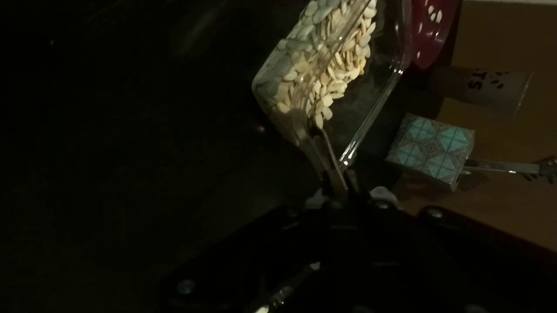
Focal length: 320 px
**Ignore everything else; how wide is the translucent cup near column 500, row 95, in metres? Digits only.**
0.073

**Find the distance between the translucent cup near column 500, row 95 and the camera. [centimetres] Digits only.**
61.1

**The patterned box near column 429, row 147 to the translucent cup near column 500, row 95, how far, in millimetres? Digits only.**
172

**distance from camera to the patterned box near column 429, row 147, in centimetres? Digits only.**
60.4

